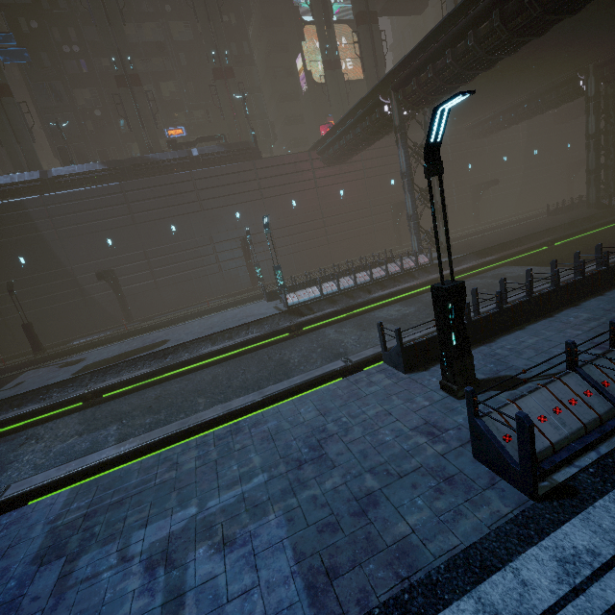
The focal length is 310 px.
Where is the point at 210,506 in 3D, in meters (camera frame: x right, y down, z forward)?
(-1.69, 3.49, 5.38)

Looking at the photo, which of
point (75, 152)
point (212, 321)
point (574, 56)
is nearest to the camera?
point (212, 321)

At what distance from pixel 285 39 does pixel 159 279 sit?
124 ft

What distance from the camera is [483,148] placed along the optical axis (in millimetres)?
39000

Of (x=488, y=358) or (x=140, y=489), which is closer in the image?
(x=140, y=489)

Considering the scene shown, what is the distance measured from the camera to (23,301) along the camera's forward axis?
2592 centimetres

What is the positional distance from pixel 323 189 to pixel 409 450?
31.5 meters

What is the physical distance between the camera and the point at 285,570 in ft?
13.3

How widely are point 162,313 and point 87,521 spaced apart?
81.1ft

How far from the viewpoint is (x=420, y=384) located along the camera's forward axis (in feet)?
24.6

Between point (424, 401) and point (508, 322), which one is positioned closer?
point (424, 401)

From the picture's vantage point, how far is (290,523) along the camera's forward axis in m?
4.71

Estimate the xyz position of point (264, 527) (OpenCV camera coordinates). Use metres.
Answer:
(-0.66, 3.39, 4.75)

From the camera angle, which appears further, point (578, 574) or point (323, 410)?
point (323, 410)

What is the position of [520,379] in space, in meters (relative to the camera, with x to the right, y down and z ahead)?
(4.72, 1.59, 6.81)

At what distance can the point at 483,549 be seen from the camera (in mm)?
3766

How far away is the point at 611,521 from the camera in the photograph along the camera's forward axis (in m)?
3.74

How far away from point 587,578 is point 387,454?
110 inches

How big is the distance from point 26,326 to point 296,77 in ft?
143

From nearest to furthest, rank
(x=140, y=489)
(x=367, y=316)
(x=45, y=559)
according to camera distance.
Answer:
(x=45, y=559)
(x=140, y=489)
(x=367, y=316)

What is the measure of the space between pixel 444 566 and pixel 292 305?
1544 centimetres

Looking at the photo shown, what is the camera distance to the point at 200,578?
166 inches

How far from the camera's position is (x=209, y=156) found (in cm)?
2936
